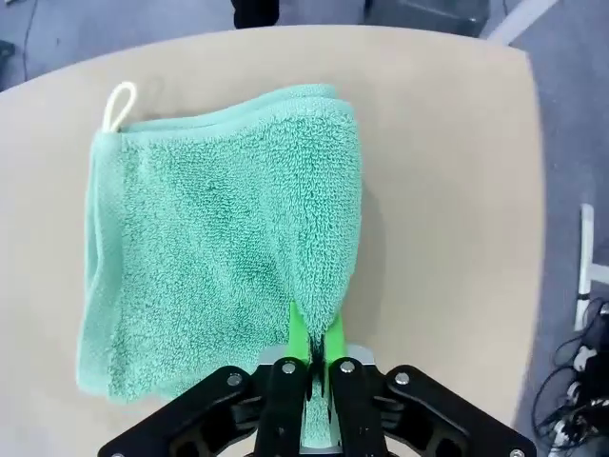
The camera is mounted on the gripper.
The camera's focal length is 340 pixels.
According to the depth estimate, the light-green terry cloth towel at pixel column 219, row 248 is 0.16 m from the camera.
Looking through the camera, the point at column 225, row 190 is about 0.16 m away.
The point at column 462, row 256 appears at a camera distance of 0.19 m.
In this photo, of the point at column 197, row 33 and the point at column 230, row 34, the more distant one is the point at column 197, row 33.
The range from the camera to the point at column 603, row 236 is 1.03 m.
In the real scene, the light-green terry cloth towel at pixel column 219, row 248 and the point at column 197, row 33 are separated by 1.22 m, point to point.
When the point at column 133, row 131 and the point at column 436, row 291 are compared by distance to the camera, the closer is the point at column 133, row 131.
